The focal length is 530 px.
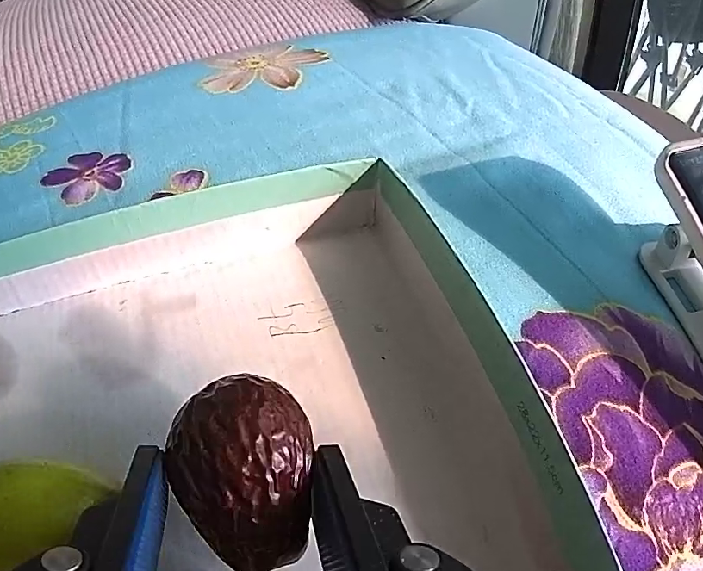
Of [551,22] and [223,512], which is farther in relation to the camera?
[551,22]

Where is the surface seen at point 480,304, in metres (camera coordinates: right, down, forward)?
(0.037, 0.005, 0.148)

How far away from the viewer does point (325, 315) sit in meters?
0.18

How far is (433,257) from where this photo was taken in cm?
16.9

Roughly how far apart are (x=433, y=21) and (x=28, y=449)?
453mm

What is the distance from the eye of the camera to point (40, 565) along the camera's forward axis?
0.06 meters

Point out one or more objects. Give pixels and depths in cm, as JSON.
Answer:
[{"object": "tray", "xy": [62, 242], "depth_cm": 16.6}, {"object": "wrinkled dark red date", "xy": [239, 473], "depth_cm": 9.8}]

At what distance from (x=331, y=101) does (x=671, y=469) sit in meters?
0.24

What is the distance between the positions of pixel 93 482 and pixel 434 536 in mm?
88

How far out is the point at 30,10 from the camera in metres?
0.41

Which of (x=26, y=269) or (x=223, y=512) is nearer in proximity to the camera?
(x=223, y=512)

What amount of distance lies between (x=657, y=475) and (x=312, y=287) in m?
0.13

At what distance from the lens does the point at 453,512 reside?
0.435ft

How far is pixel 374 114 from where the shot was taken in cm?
27.0

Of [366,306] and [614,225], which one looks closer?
[366,306]

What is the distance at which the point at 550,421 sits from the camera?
0.400 feet

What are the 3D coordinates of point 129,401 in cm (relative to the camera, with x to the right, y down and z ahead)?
(-6.8, 3.6, 15.0)

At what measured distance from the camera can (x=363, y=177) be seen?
191 millimetres
